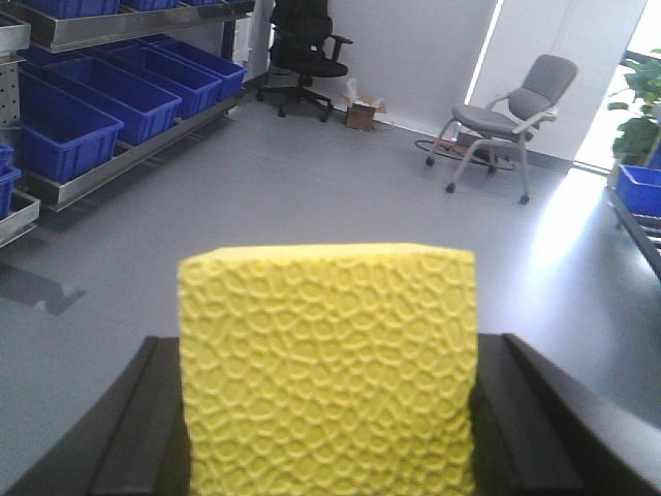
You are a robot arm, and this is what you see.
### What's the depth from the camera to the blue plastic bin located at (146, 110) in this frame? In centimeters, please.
approximately 247.0 centimetres

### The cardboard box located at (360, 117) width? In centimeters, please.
approximately 20.4 centimetres

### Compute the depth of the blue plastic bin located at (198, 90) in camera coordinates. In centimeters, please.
approximately 265.0 centimetres

